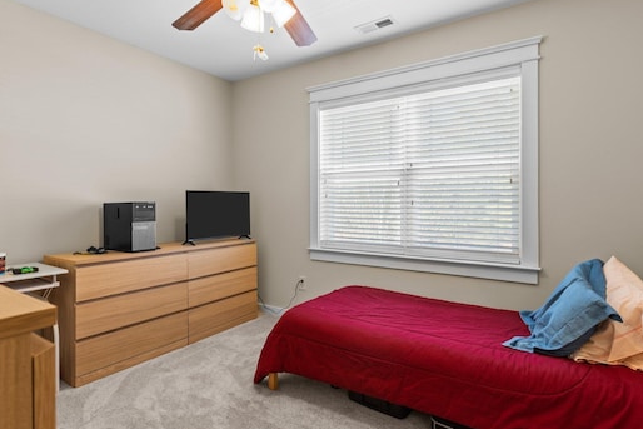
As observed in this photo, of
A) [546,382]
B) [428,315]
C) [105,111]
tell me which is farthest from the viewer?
[105,111]

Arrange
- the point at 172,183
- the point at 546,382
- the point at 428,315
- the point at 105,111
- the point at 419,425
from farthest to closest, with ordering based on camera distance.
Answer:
the point at 172,183
the point at 105,111
the point at 428,315
the point at 419,425
the point at 546,382

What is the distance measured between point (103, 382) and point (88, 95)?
2.18 metres

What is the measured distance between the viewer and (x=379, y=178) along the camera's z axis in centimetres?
336

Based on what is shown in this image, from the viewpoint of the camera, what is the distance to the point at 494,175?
2804mm

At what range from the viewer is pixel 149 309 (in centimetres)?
288

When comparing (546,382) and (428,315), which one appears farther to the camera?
(428,315)

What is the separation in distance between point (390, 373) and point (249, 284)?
205 cm

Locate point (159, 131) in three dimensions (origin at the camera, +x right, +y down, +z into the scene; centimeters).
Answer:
(-156, -80, 349)

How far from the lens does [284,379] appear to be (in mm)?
2603

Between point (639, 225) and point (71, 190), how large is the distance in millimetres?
3986

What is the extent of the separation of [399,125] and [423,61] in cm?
54

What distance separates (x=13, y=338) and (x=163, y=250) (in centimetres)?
271

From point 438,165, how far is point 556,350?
5.27 feet

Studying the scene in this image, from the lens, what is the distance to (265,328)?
3.59 m

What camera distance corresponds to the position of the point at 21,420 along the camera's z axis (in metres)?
0.46

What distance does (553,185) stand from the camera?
8.52ft

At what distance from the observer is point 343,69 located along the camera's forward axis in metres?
3.46

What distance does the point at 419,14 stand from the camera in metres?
2.75

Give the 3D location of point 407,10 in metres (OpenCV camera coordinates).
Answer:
(0.63, -1.51, 2.69)

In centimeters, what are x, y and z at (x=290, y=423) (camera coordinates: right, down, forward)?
(-17, 114, 211)

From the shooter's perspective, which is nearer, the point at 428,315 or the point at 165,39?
the point at 428,315

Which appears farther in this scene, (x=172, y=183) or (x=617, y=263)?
(x=172, y=183)
